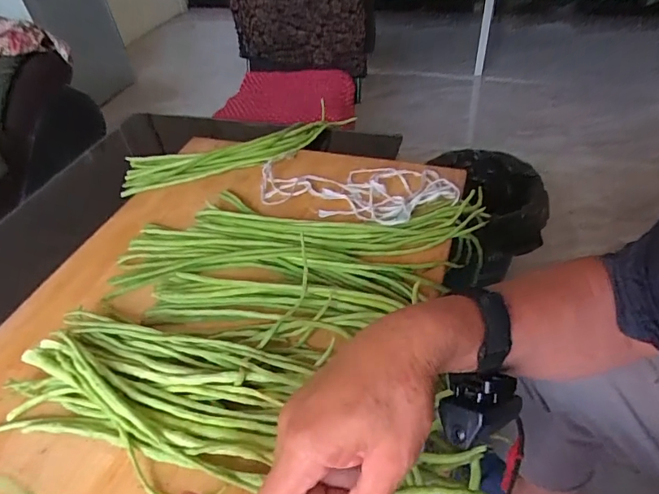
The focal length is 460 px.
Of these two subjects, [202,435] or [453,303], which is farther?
[202,435]

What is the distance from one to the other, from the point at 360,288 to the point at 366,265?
3.2 centimetres

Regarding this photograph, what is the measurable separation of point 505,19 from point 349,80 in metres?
1.294

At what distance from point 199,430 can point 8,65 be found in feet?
3.862

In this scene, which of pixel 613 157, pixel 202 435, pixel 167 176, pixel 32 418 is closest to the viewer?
pixel 202 435

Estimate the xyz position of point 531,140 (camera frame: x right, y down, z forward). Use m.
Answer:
(0.747, -0.394, 1.689)

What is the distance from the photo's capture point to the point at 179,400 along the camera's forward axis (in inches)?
17.28

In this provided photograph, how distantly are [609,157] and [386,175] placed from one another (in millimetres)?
1362

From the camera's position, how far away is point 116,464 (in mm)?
424

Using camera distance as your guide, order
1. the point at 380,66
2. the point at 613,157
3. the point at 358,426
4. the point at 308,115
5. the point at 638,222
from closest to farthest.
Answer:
1. the point at 358,426
2. the point at 638,222
3. the point at 308,115
4. the point at 613,157
5. the point at 380,66

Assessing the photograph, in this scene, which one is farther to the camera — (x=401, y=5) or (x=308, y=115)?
(x=401, y=5)

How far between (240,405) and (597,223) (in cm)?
121.4

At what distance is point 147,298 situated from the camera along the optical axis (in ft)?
1.842

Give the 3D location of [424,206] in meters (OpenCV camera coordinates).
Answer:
(0.133, -0.056, 0.642)

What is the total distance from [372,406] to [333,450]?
1.28 inches

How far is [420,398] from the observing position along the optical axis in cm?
26.8

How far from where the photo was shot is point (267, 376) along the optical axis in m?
0.443

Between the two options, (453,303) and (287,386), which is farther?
(287,386)

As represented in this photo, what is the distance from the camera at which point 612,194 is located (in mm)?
1350

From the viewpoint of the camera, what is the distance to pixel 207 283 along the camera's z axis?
561mm

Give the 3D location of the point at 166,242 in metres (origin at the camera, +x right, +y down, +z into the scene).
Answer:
(-0.225, -0.006, 0.632)

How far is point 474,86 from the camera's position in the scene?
2176 mm

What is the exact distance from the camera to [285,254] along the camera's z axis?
22.93 inches
